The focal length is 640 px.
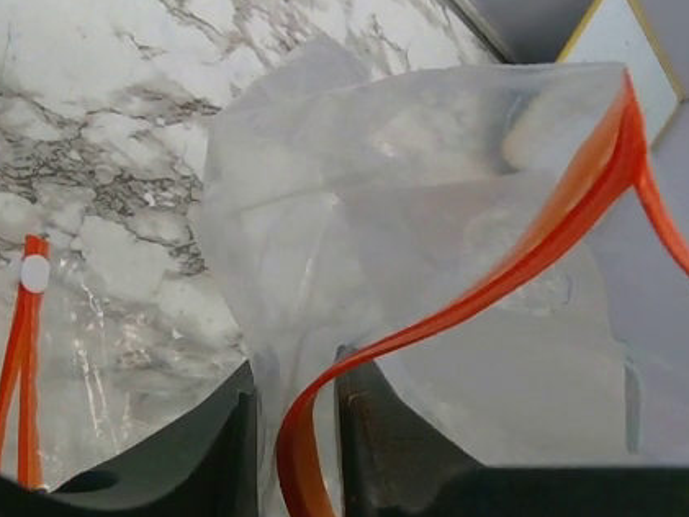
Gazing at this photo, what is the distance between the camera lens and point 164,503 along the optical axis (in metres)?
0.06

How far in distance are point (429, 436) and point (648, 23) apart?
767 mm

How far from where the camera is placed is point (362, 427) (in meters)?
0.09

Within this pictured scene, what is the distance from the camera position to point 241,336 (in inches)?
16.33

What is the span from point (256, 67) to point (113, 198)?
0.15 m

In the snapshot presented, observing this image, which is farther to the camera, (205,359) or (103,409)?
(205,359)

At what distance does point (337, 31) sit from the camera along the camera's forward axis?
0.51 meters

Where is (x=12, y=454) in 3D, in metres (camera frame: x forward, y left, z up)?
(0.298, 0.158, -0.093)

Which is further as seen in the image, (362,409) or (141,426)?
(141,426)

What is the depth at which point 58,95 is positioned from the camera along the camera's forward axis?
0.33m

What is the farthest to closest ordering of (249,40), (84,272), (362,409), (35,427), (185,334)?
(249,40) > (185,334) > (84,272) > (35,427) > (362,409)

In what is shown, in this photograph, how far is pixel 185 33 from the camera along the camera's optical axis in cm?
39.6

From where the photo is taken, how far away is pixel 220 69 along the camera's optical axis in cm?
41.7

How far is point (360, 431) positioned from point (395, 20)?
544 mm

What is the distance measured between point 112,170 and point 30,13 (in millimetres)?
86

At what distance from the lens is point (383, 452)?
0.273ft

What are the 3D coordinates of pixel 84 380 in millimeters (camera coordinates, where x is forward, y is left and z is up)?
(330, 136, -63)
